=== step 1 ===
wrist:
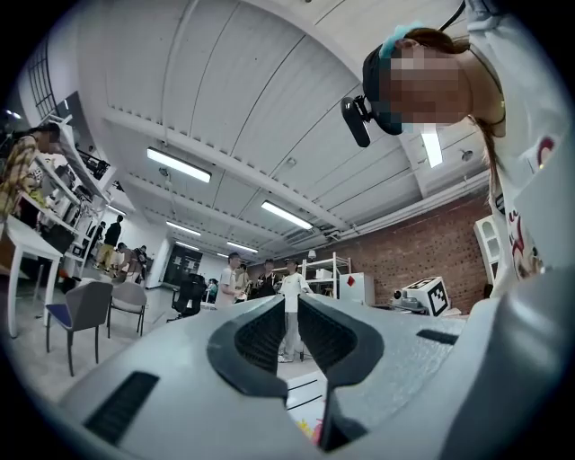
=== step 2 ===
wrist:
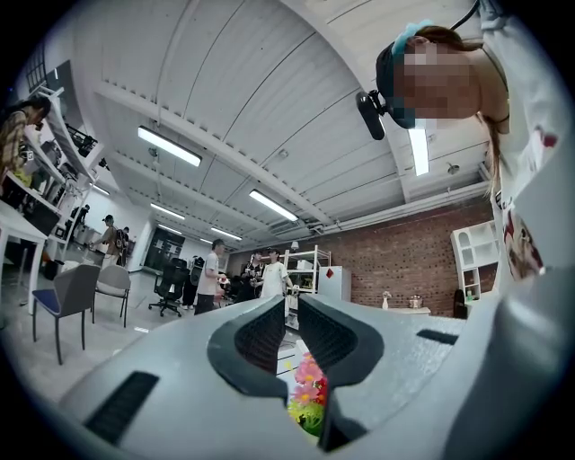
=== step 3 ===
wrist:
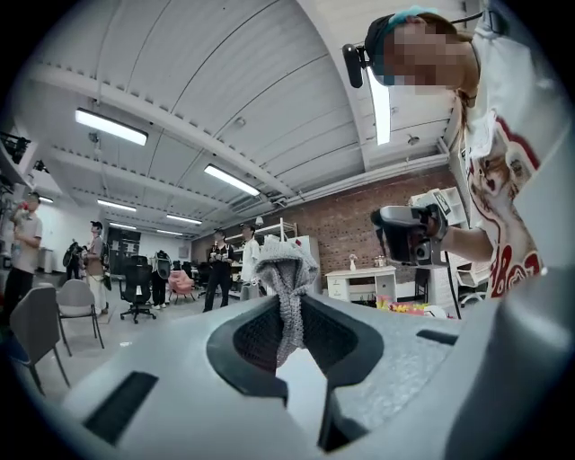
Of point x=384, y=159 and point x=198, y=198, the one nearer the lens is point x=384, y=159.
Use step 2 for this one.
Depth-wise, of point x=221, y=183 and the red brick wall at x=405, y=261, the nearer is the red brick wall at x=405, y=261.
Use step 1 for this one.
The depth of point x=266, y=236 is 4.52 m.
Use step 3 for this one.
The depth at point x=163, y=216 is 3.92 m.
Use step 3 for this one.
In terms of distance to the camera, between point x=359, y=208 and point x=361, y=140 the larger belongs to point x=359, y=208.
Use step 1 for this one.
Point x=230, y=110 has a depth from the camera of 1.34 m.
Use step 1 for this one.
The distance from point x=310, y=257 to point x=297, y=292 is 1.71 m.
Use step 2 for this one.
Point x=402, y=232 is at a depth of 2.37 m.
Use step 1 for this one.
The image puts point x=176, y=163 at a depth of 1.66 m.
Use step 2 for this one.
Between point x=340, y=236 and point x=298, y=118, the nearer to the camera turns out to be point x=298, y=118.
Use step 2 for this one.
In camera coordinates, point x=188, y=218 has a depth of 4.58 m.
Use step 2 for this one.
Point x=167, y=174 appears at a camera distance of 2.63 m.
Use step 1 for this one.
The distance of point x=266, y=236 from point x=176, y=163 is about 3.30 m.
